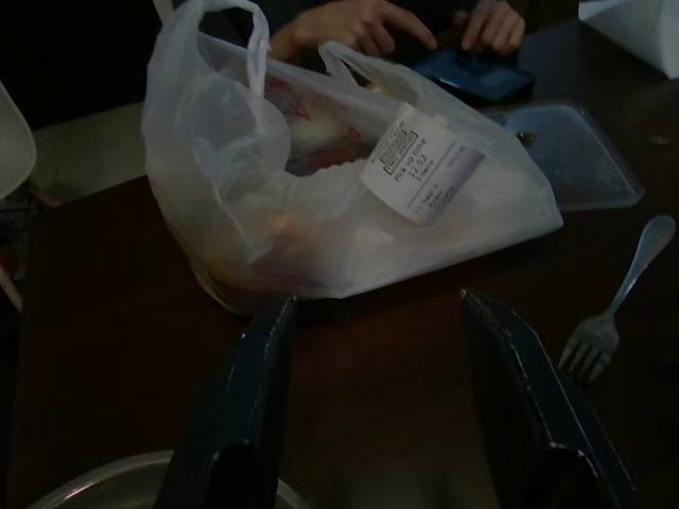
Input: Could you tell me whether the white printed receipt would fit into a gap 3 centimeters wide?
Output: no
Input: depth of the fork
Output: 25.4 centimeters
Input: Depth reading at the bag at pixel (x=234, y=122)?
Output: 27.6 centimeters
